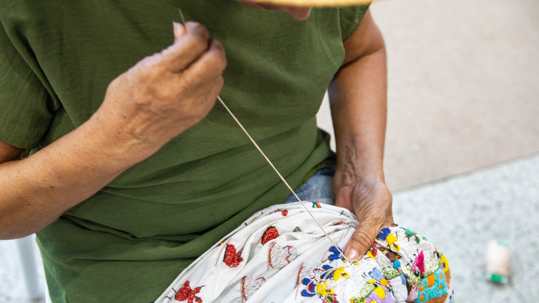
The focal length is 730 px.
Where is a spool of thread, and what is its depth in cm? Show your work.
Pixel: (498, 261)
Opposite edges: (497, 241), (498, 282)
Span in pixels = √((498 - 497)² + (282 - 241)²) = 41 px
Physical span ≈ 5.4 cm
Distance = focal length × physical span / span in pixels = 730 × 5.4 / 41 = 96.1 cm
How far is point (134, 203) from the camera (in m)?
0.569
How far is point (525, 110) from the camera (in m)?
1.247
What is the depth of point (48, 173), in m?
0.485
